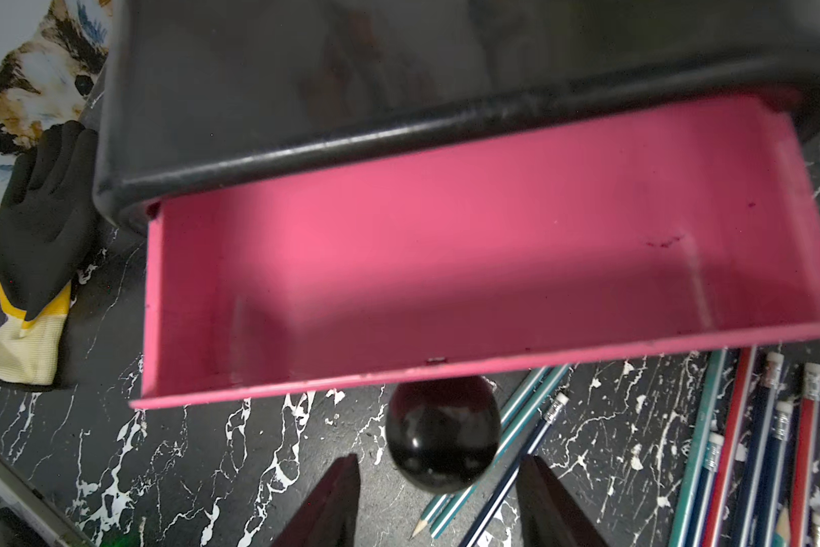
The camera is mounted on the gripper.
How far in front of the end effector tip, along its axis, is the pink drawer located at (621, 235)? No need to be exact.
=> about 38 mm
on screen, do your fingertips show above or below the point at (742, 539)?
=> above
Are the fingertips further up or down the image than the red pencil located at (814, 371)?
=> down
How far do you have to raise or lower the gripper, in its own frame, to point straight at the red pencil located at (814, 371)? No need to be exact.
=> 42 mm down
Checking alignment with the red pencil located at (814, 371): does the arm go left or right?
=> right
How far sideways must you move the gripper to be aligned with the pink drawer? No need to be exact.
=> 55 mm to the right
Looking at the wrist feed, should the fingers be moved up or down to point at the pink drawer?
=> up
